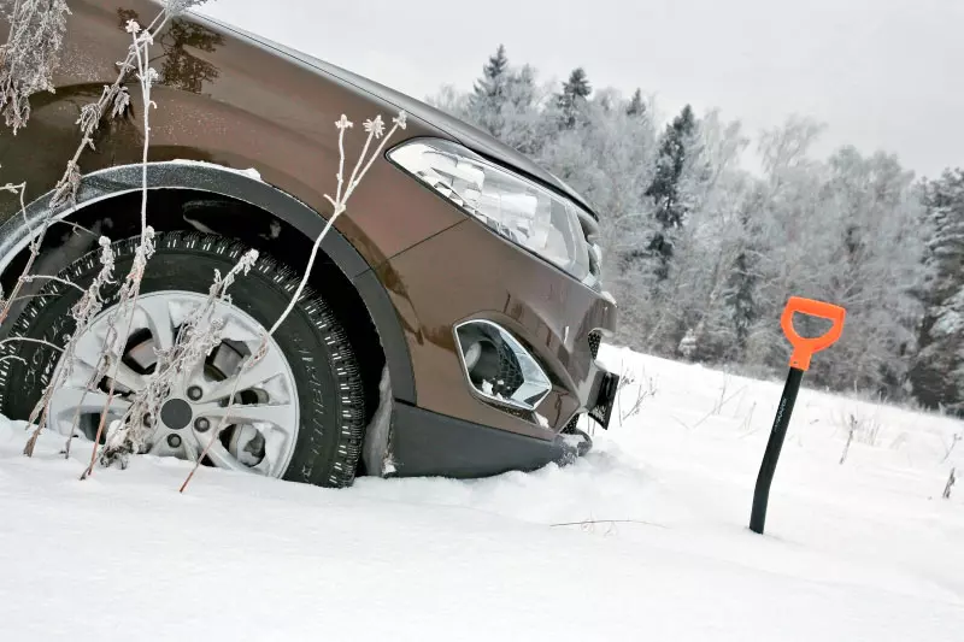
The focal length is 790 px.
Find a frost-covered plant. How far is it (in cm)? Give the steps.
Location: (336, 212)
Edges: (181, 490), (380, 115)
Apparent size = sqrt((380 - 181)^2 + (490 - 115)^2) = 425 px
Physical size: about 66.7 cm
Depth = focal length * physical size / apparent size = 790 * 66.7 / 425 = 124.0 cm
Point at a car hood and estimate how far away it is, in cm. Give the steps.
Location: (424, 112)
Edges: (197, 15), (598, 217)
Apparent size = sqrt((598 - 197)^2 + (217 - 15)^2) = 449 px
Physical size: about 87.0 cm
Depth = focal length * physical size / apparent size = 790 * 87.0 / 449 = 153.1 cm
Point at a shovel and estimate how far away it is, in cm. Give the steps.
Location: (791, 390)
Edges: (752, 530), (820, 301)
Apparent size = sqrt((820 - 752)^2 + (530 - 301)^2) = 239 px
Physical size: about 51.5 cm
Depth = focal length * physical size / apparent size = 790 * 51.5 / 239 = 170.2 cm
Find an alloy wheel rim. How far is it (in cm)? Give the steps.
Location: (190, 392)
Edges: (60, 358), (299, 416)
Apparent size = sqrt((299 - 60)^2 + (416 - 358)^2) = 246 px
Physical size: about 41.5 cm
Depth = focal length * physical size / apparent size = 790 * 41.5 / 246 = 133.3 cm
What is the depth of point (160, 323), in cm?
132.9
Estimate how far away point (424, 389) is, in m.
1.36
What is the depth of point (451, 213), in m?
1.33
